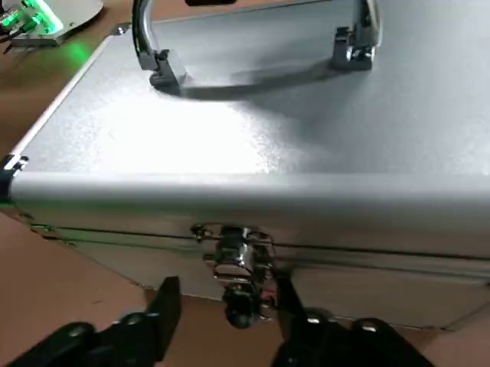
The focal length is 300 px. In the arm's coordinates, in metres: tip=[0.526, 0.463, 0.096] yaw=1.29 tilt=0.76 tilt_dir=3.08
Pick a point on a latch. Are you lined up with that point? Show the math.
Latch: at (234, 256)
Going straight down, the gripper lands at: (229, 288)
Gap right in the image ≈ 0.016 m
Gap up in the image ≈ -0.004 m
Image right, in the arm's axes = (cos(yaw), sin(yaw)) = (cos(1.29), sin(1.29)) = (0.277, 0.961)
Image up, in the arm's axes = (-sin(yaw), cos(yaw)) = (-0.961, 0.277)
Move = gap right × image right + gap up × image up = 0.016 × (0.277, 0.961) + (-0.004) × (-0.961, 0.277) = (0.008, 0.014) m
New position = tip + move = (0.526, 0.463) + (0.008, 0.014) = (0.534, 0.477) m
Length of the move = √(0.008² + 0.014²) = 0.016 m
Lined up (within 0.02 m)? 0.016 < 0.02, so yes
